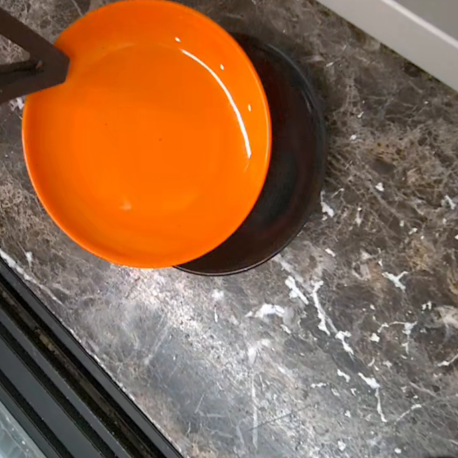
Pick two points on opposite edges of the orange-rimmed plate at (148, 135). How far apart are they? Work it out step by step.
Actual size ≈ 14.7 cm
Edge pixels: (90, 252), (207, 18)
Size in pixels = √((207 - 90)² + (252 - 18)²) = 262 px
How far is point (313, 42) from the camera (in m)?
0.291
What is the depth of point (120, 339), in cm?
34.1
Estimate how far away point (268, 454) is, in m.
0.303
